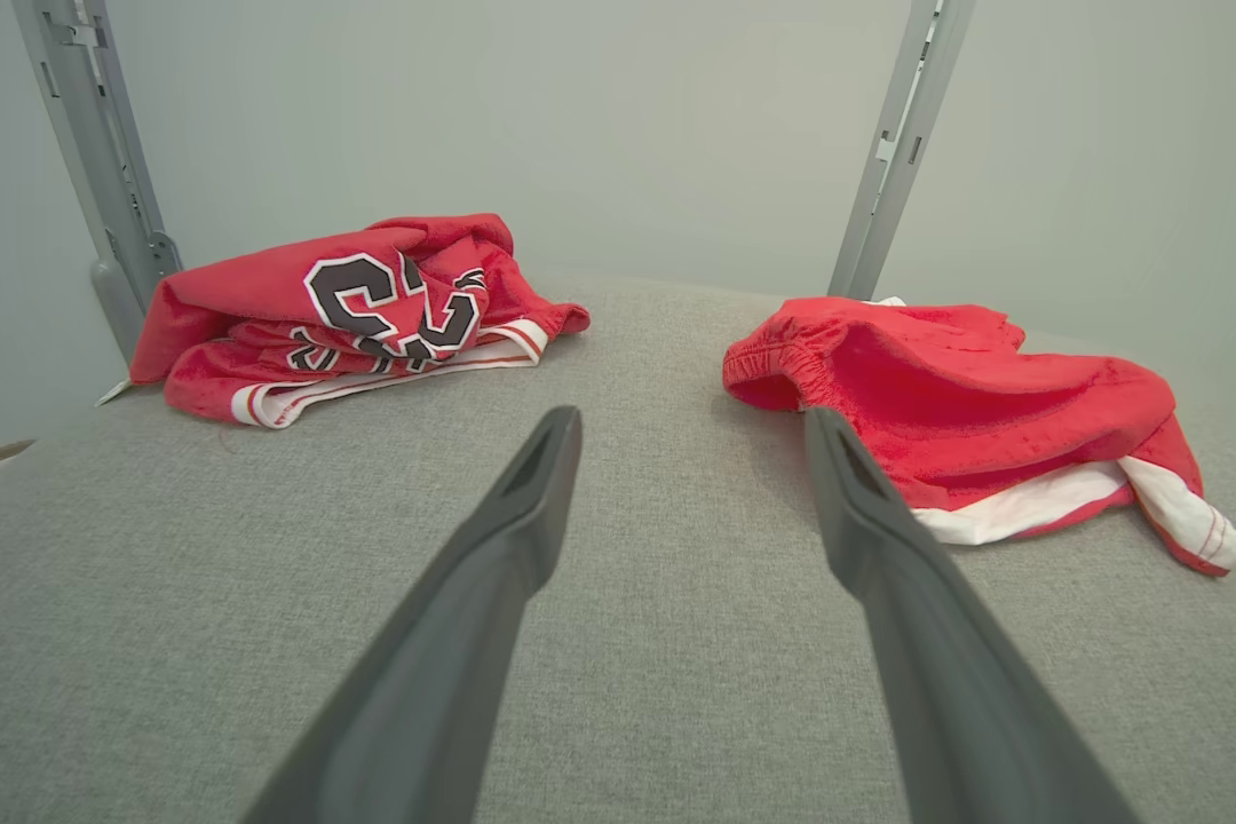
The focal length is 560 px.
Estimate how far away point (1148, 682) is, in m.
0.24
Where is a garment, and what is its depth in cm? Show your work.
Pixel: (311, 322)
Edge pixels: (332, 237), (369, 388)
Apparent size = √((369 − 332)² + (388 − 237)²) = 155 px
Actual size ≈ 8.4 cm
Depth = focal length × actual size / apparent size = 560 × 8.4 / 155 = 30.3 cm
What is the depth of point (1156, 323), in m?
0.91
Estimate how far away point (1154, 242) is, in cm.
83.6
